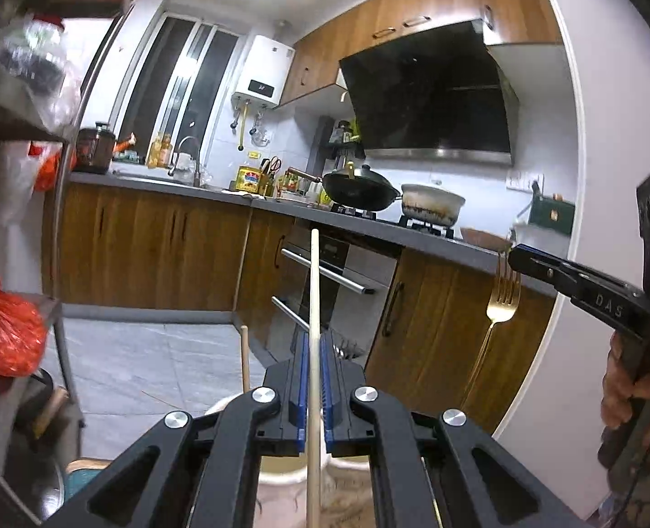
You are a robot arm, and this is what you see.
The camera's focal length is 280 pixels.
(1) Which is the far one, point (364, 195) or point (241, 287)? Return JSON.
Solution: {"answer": "point (241, 287)"}
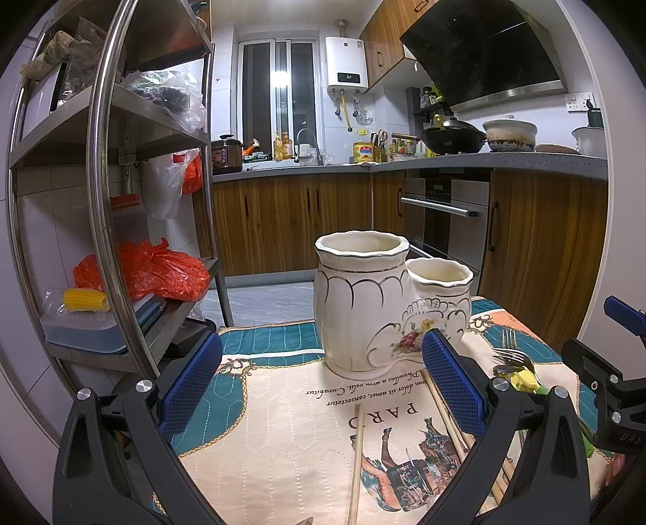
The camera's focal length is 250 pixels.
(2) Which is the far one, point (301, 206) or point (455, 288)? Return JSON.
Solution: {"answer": "point (301, 206)"}
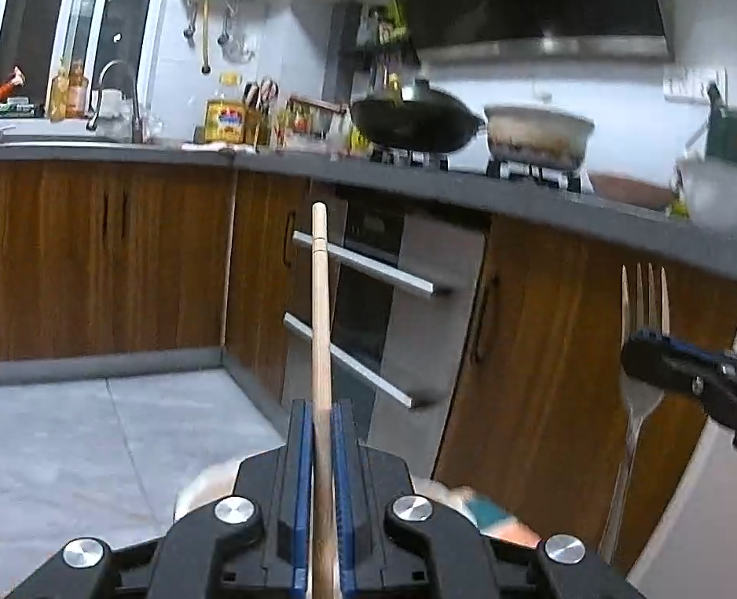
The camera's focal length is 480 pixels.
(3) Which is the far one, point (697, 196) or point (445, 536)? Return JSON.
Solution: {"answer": "point (697, 196)"}
